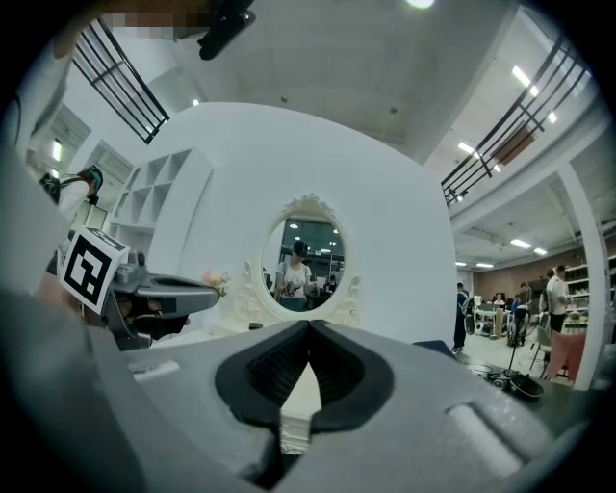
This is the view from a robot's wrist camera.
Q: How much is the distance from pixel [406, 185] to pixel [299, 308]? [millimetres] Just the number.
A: 1101
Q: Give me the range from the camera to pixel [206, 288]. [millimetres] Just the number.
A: 170
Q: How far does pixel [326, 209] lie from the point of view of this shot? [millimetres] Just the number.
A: 812
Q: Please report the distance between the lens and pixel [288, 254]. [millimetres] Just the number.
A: 808
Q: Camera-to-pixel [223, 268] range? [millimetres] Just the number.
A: 772
